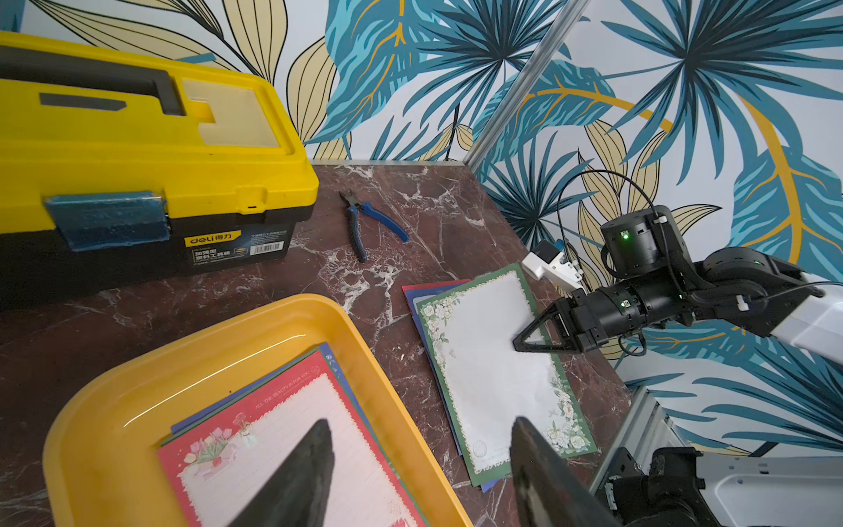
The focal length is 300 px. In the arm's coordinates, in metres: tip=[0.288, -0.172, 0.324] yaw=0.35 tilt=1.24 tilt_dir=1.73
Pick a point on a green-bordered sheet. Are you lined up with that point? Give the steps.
Green-bordered sheet: at (492, 365)
Going straight down, the gripper lands at: (278, 503)
Offset right in the image: about 0.226 m
Offset up in the image: about 0.146 m
Image right, in the arm's axes = (cos(yaw), sin(yaw)) = (cos(0.35), sin(0.35)) = (0.939, 0.343)
Image up, in the arm's axes = (-sin(yaw), cos(yaw)) = (-0.343, 0.939)
Move = offset right * image right + offset up * image up = 0.226 * (0.939, 0.343) + 0.146 * (-0.343, 0.939) = (0.162, 0.215) m
New position = tip + move = (0.288, -0.172) + (0.162, 0.215) = (0.450, 0.043) m
Length of the move = sqrt(0.162^2 + 0.215^2) = 0.269 m
Lined up (within 0.02 m)? 0.269 >= 0.02, so no
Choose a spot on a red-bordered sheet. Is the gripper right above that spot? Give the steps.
Red-bordered sheet: at (283, 425)
Going straight down, the gripper lands at: (278, 503)
Offset right in the image: about -0.015 m
Offset up in the image: about 0.065 m
Image right, in the arm's axes = (cos(yaw), sin(yaw)) = (cos(0.35), sin(0.35)) = (0.939, 0.343)
Image up, in the arm's axes = (-sin(yaw), cos(yaw)) = (-0.343, 0.939)
Move = offset right * image right + offset up * image up = -0.015 * (0.939, 0.343) + 0.065 * (-0.343, 0.939) = (-0.036, 0.056) m
New position = tip + move = (0.288, -0.172) + (-0.036, 0.056) = (0.252, -0.116) m
Length of the move = sqrt((-0.036)^2 + 0.056^2) = 0.067 m
Lined up (within 0.02 m)? 0.067 >= 0.02, so no
